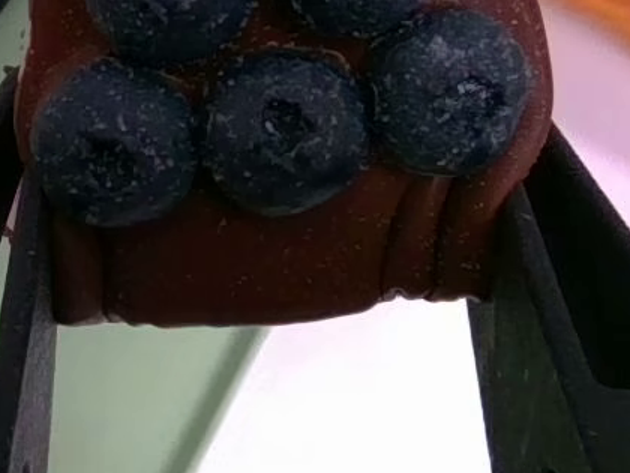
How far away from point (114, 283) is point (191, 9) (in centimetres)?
3.4

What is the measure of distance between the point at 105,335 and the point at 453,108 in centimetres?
25.0

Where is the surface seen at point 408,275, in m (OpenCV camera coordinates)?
(0.010, 0.004, 0.112)

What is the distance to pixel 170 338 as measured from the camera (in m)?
0.34

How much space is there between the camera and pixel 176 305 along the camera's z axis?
0.11 meters

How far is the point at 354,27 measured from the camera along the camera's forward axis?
100mm

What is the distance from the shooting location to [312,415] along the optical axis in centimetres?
34.7

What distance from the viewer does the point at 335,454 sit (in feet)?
1.14

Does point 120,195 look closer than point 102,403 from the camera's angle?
Yes

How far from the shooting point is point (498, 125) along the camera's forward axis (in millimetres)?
101

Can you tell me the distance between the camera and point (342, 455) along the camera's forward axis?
34.9cm

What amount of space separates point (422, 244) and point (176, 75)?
0.03m

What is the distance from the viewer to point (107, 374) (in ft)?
1.08

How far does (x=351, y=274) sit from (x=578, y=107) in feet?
0.93

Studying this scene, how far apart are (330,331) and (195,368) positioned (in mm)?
49

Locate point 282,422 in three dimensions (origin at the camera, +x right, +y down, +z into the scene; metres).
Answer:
(-0.012, 0.063, 0.345)

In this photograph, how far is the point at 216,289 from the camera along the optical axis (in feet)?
0.37

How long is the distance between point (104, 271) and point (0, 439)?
33mm

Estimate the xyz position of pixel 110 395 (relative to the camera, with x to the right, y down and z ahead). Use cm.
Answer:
(-7.0, 5.3, 33.0)
